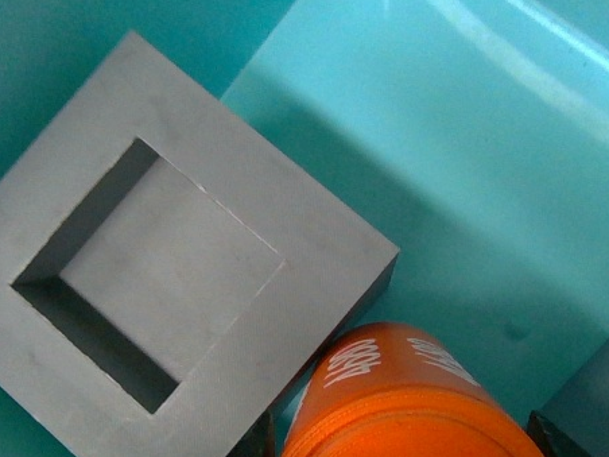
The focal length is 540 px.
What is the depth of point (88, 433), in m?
0.127
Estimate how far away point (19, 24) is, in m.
0.124
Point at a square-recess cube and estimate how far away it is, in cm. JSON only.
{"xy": [148, 278], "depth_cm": 14.2}
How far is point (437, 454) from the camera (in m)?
0.077
